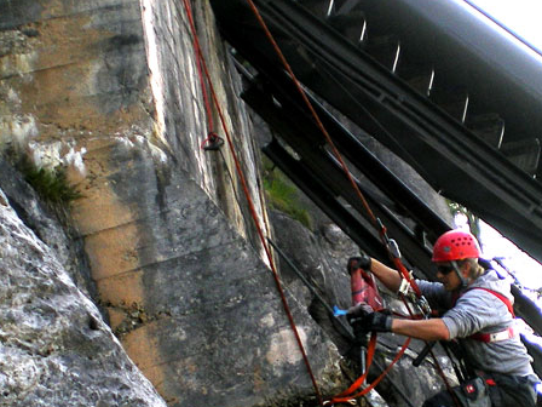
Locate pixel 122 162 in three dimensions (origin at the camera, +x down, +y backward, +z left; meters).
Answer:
(-0.22, -5.82, 0.82)

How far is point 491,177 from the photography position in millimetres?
7562

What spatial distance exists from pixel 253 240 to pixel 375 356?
1.18 m

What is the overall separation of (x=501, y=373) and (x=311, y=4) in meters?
3.50

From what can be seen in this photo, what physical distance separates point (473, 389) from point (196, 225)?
5.98 ft

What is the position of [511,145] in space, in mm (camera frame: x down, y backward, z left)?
(-428, -7574, -1783)

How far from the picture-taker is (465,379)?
5862mm

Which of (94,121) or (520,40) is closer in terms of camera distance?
(94,121)

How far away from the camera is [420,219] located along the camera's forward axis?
8550mm

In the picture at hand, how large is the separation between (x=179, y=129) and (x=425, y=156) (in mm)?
2297

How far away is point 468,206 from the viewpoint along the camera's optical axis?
307 inches

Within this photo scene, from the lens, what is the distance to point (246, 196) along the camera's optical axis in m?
7.24

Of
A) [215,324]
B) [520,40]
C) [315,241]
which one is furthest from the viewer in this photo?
[315,241]

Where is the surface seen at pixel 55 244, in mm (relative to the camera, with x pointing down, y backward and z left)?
(213, -5385, 1108)

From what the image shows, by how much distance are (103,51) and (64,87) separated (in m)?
0.30

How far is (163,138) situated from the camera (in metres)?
5.90

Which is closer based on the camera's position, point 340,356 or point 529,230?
point 340,356

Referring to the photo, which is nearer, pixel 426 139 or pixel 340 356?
pixel 340 356

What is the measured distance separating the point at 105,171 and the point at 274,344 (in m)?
1.35

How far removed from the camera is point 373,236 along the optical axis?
8.95 meters

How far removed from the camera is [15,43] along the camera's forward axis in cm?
620

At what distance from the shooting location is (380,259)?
360 inches

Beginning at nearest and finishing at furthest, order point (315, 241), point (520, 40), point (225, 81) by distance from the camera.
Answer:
point (520, 40)
point (225, 81)
point (315, 241)
